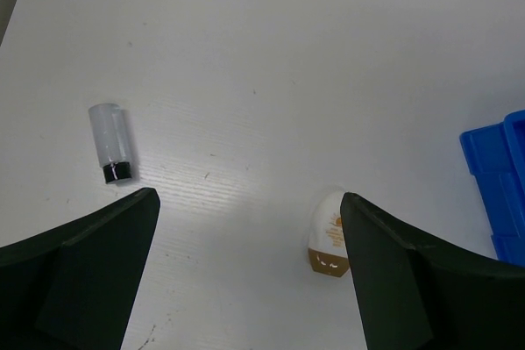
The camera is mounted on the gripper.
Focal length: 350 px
gripper has to go left to reach the black cap?
Yep.
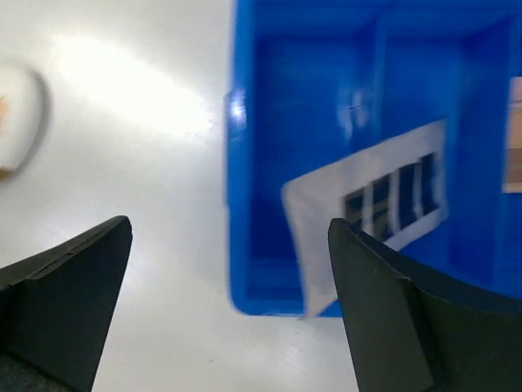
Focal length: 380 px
gripper has to go left to reach the blue tray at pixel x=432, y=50?
Nope.
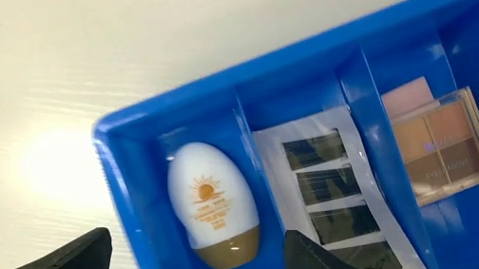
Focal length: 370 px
gripper has to go left to reach the tan square compact?
Nope.
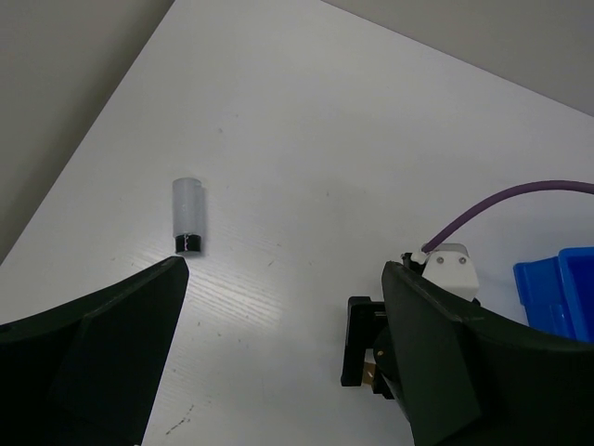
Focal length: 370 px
gripper has to go left to reach the black cap?
Yep.
